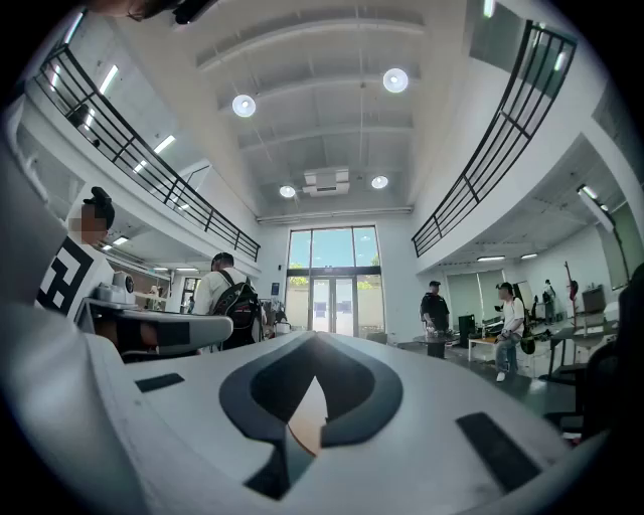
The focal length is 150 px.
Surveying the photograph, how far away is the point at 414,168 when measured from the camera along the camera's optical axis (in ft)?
12.351

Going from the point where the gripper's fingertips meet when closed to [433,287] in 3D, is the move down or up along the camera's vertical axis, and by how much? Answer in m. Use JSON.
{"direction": "down", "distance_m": 0.537}

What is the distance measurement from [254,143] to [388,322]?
22.162ft

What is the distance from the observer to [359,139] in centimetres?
361.2

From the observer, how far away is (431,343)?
1.661 metres

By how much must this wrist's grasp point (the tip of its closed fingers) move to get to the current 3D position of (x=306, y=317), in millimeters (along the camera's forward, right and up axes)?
(4694, -382, -1988)

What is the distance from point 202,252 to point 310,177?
3603 millimetres

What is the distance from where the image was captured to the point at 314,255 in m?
5.481

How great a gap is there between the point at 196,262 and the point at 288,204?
12.873 feet

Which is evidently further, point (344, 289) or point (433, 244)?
point (344, 289)

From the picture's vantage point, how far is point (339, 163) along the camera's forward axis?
4.389 m

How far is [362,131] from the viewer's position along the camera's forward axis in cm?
328.2

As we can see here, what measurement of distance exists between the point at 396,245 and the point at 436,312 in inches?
116.70

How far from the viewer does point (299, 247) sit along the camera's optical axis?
18.663ft

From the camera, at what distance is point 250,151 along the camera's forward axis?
12.851ft

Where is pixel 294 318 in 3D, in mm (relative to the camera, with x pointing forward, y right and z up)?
(4832, -799, -2100)

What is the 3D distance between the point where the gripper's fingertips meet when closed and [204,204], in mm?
4539

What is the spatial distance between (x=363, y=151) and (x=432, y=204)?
2.522 meters

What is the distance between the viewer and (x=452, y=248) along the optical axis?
2602 mm

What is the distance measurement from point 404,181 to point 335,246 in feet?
11.310

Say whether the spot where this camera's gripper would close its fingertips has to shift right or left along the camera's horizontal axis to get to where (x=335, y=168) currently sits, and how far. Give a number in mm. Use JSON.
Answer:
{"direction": "right", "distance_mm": 521}

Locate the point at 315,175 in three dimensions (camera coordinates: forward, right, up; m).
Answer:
(4.195, -0.079, 2.405)

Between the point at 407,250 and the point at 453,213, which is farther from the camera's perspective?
the point at 407,250

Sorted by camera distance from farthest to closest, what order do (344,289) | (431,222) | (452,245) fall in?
(344,289)
(431,222)
(452,245)

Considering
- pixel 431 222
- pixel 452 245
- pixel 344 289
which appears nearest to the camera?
pixel 452 245

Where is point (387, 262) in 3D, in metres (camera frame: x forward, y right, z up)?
(4.691, 2.290, -0.199)
